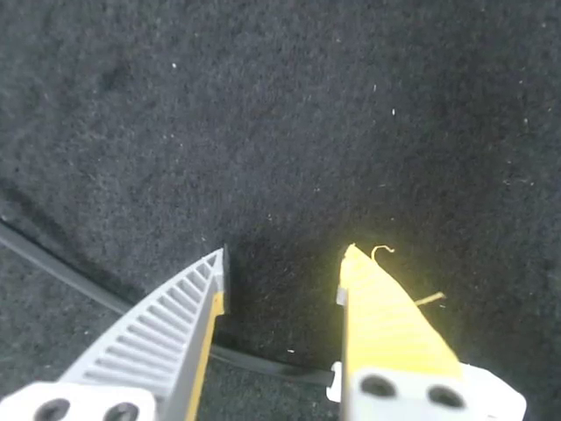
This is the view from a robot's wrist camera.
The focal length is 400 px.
> Tell me the distance from the viewpoint to the table @ 263,105. Tell me briefly.
The depth is 13 cm.
> Tell me how far into the scene the surface at 476,286 sits, measured from the camera. Tell me briefly.
Roughly 14 cm from the viewpoint.
> What's the camera's distance to the surface at 425,181? Tell me briefly.
Approximately 13 cm.
> Give me the range from the camera to the surface at 426,41. Tell me briefly.
About 13 cm.
